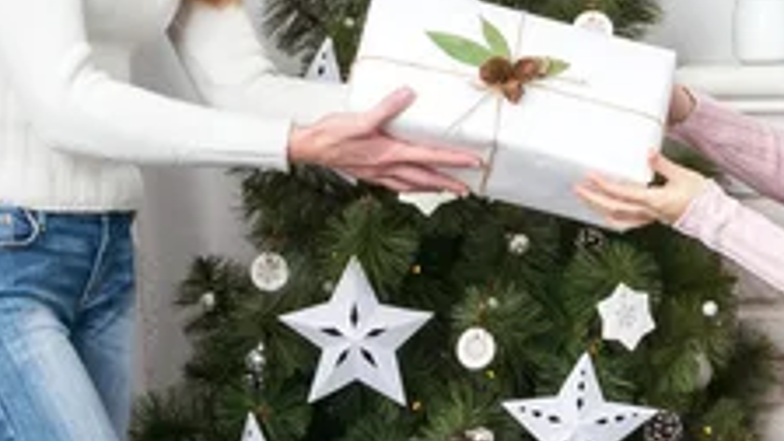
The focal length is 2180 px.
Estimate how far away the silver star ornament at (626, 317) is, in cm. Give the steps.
Edges: (625, 284), (626, 350)
Actual size ~ 8.3 cm
Size in the image = sqrt((626 - 625)**2 + (350 - 284)**2) = 66 px
Depth = focal length * actual size / size in the image = 2180 * 8.3 / 66 = 274.2 cm
